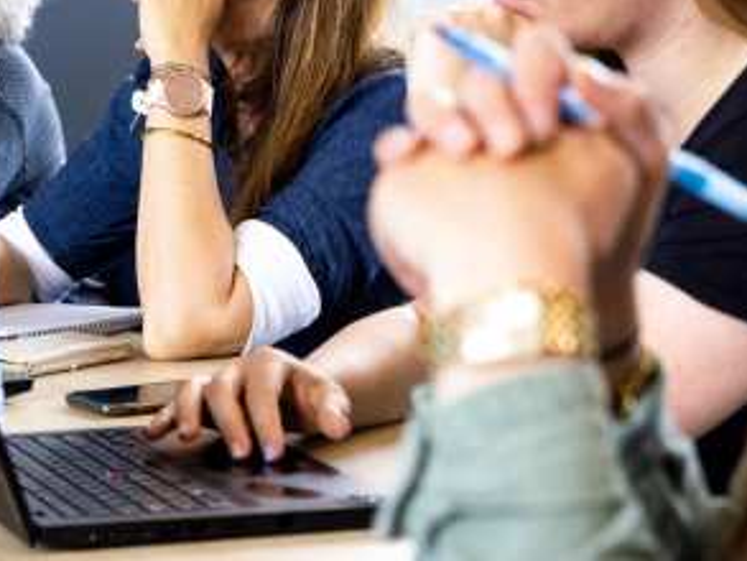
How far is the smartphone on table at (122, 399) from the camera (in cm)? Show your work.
Edge pixels: (65, 399), (179, 387)
True size ≈ 8.6 cm
Size in the image = sqrt((179 - 65)^2 + (399 - 387)^2) = 115 px
Focal length ≈ 2290 px
Distance from the camera = focal length * true size / size in the image = 2290 * 8.6 / 115 = 171.3 cm
